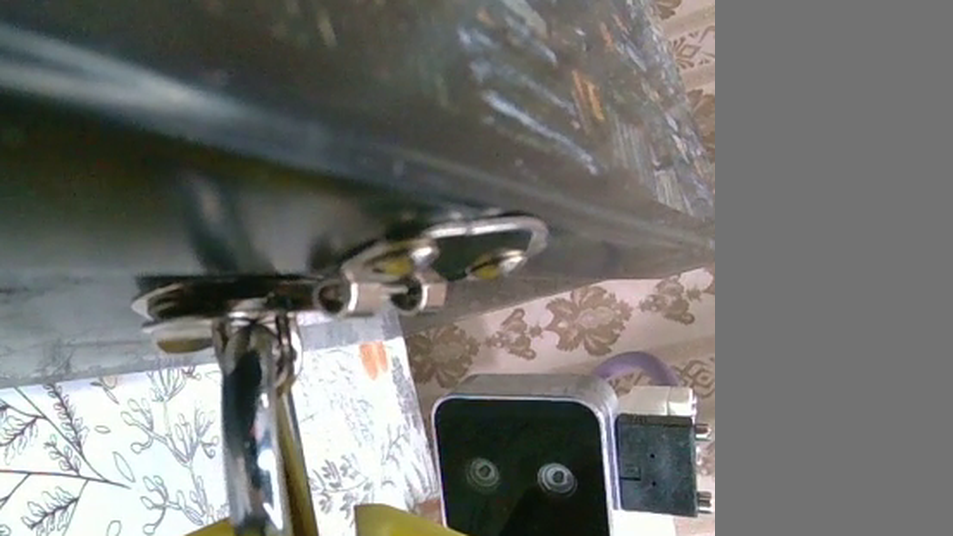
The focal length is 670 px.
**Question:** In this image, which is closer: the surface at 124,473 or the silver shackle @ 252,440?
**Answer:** the silver shackle @ 252,440

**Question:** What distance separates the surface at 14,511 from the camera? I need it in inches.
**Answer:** 5.6 inches

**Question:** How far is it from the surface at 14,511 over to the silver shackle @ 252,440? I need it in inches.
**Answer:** 4.8 inches

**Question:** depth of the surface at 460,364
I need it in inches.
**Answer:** 25.2 inches

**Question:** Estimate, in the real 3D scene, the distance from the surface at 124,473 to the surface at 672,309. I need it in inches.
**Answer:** 21.2 inches

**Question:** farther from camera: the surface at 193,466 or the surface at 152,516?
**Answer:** the surface at 193,466

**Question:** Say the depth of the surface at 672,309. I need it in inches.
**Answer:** 23.6 inches

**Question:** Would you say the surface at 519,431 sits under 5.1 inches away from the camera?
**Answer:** no

